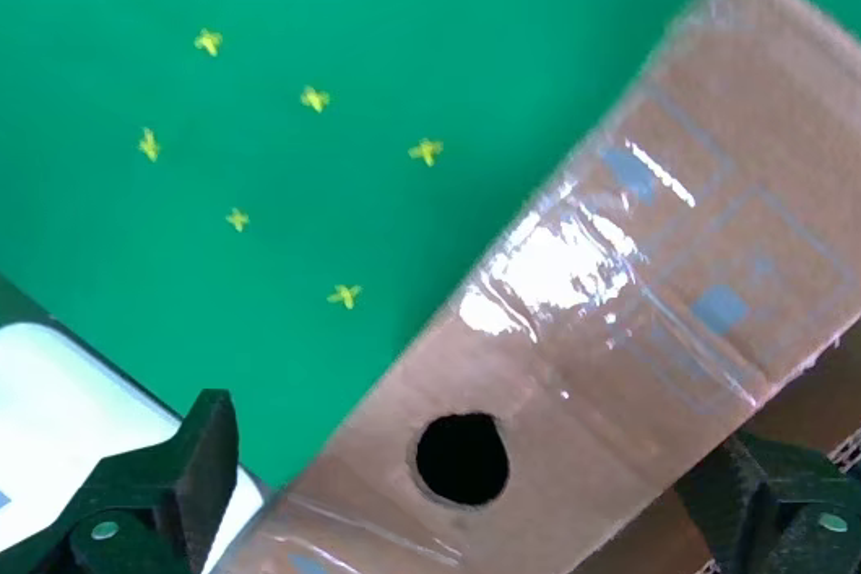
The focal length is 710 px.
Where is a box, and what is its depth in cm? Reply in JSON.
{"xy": [775, 179], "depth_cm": 10.1}
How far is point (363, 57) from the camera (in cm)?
32.4
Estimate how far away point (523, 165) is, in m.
0.32
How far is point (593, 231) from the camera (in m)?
0.11
